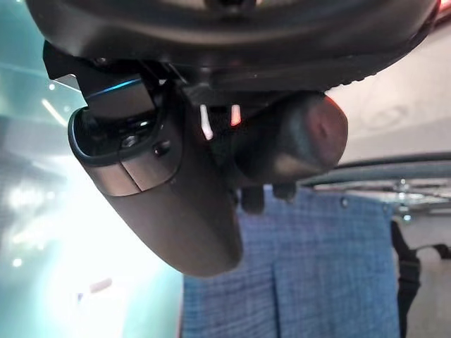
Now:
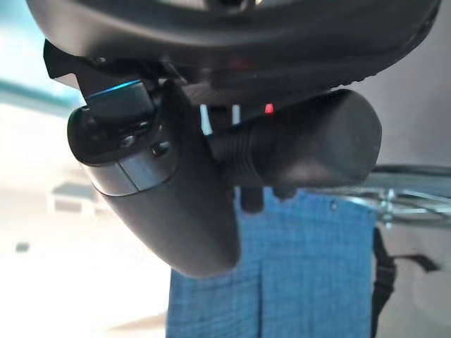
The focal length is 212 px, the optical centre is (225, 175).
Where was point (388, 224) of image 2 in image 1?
[407, 217]
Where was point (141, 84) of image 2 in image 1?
on the gripper
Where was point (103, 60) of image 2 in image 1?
on the gripper
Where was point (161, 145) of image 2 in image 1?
on the gripper
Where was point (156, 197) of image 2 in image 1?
on the gripper
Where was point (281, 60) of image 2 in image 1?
on the gripper
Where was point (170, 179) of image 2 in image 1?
on the gripper
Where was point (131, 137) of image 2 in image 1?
on the gripper
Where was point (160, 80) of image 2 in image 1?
on the gripper
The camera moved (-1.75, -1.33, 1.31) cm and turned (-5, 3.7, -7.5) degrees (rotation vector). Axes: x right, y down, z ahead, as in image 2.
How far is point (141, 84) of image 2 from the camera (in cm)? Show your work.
Same point in image 1: it moves with the camera, so can't triangulate
Estimated depth ≈ 5.5 cm
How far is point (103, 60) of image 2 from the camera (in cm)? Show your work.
Same point in image 1: it moves with the camera, so can't triangulate
Estimated depth ≈ 5.4 cm
